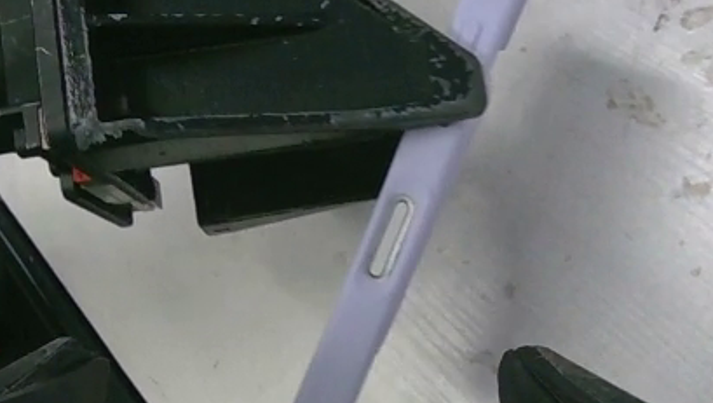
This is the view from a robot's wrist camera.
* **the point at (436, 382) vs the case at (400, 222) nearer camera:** the case at (400, 222)
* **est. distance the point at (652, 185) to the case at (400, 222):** 0.125 metres
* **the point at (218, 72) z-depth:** 0.156 metres
